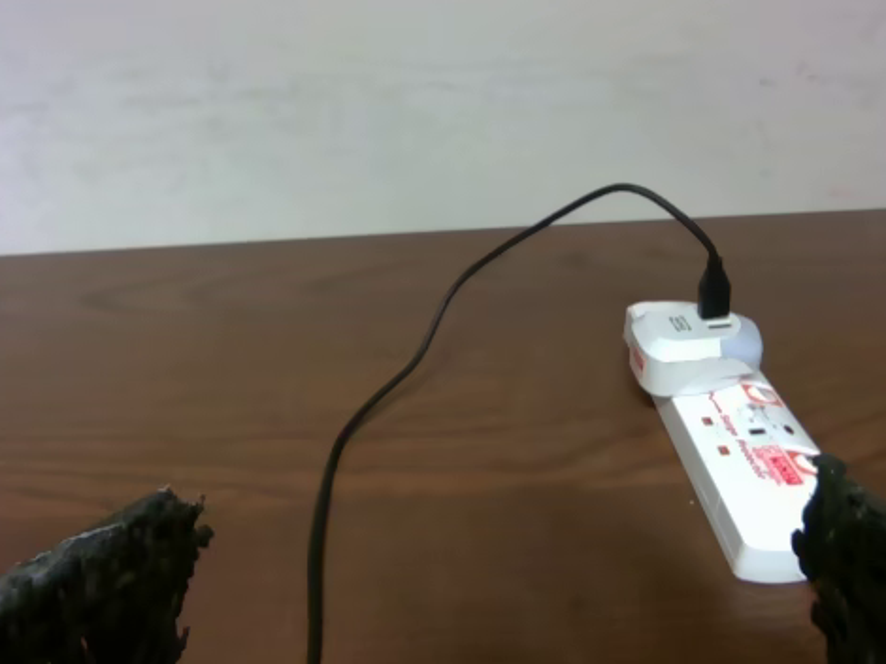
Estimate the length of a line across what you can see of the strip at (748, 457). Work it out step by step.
Real span: about 10.5 cm
Opposite edges: (718, 391), (804, 578)
Apparent span = sqrt((804 - 718)^2 + (578 - 391)^2) = 206 px
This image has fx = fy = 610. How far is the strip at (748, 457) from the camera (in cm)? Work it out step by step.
Distance from the camera = focal length * real span / apparent span = 610 * 10.5 / 206 = 31.1 cm
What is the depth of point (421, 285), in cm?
52.6
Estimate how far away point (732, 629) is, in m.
0.251
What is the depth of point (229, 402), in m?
0.399
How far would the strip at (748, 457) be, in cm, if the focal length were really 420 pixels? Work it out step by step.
Distance from the camera = focal length * real span / apparent span = 420 * 10.5 / 206 = 21.4 cm
